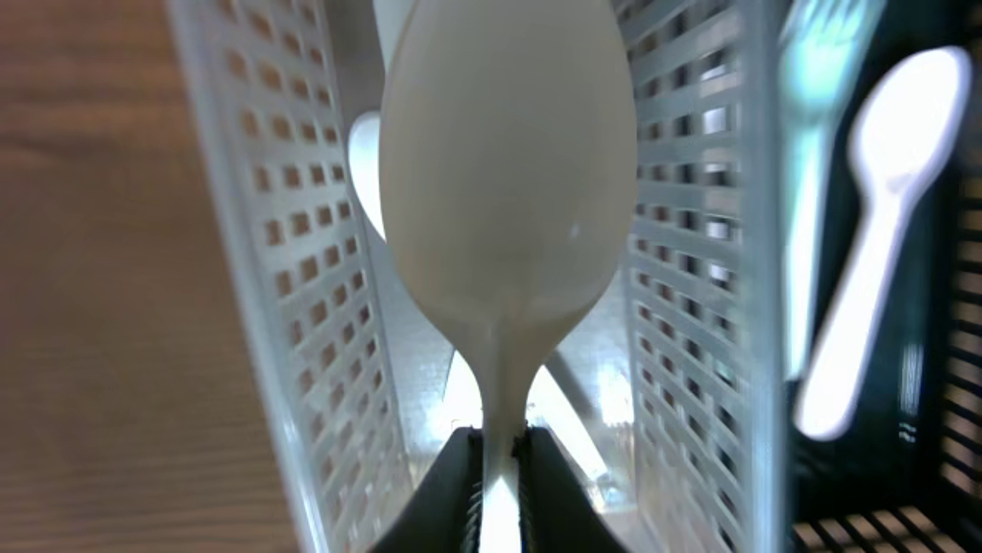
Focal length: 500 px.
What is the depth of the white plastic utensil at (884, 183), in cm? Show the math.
Physical span ≈ 15.7 cm
Endpoints: (796, 422), (935, 49)
Span in the image = √((935 - 796)² + (422 - 49)²) = 398 px
Distance from the camera = focal length · physical span / span in the image = 500 · 15.7 / 398 = 19.7 cm
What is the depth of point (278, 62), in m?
0.14
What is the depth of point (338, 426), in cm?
15.0
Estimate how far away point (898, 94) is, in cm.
18.8
